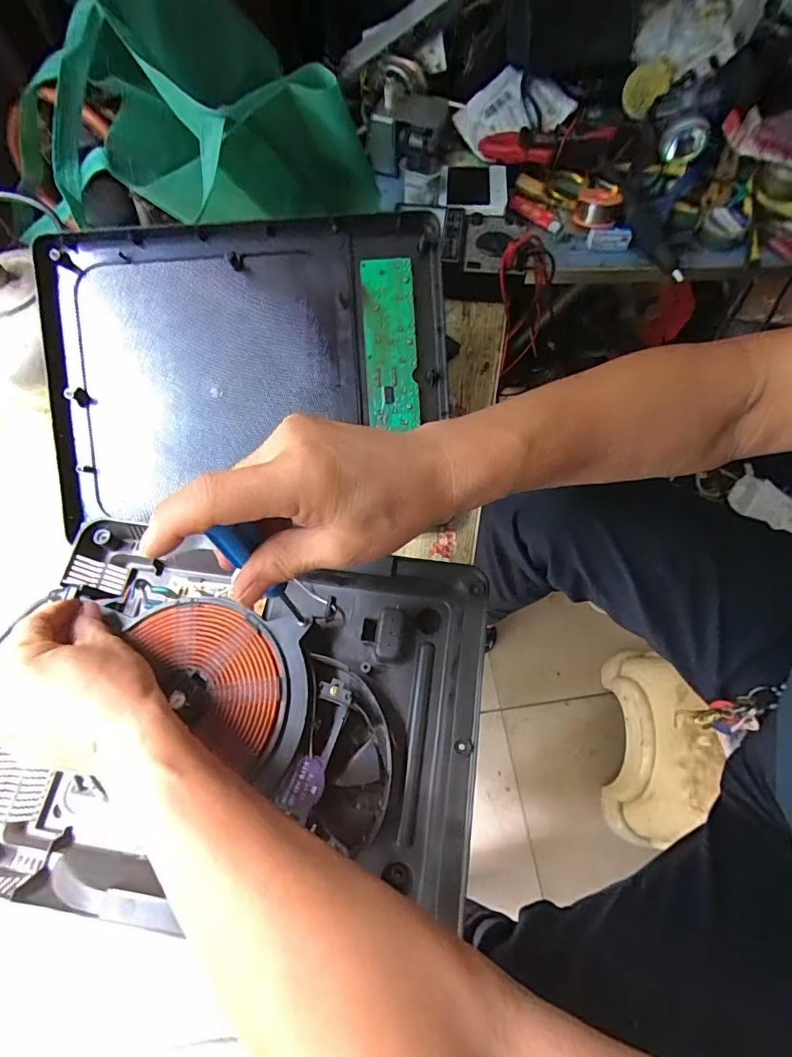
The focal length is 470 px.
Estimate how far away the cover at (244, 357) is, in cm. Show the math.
Edge pixels: (46, 379), (447, 379)
Real span ~ 36.8 cm
Apparent span = 447 - 46 = 401 px
Depth = focal length * real span / apparent span = 470 * 36.8 / 401 = 43.1 cm
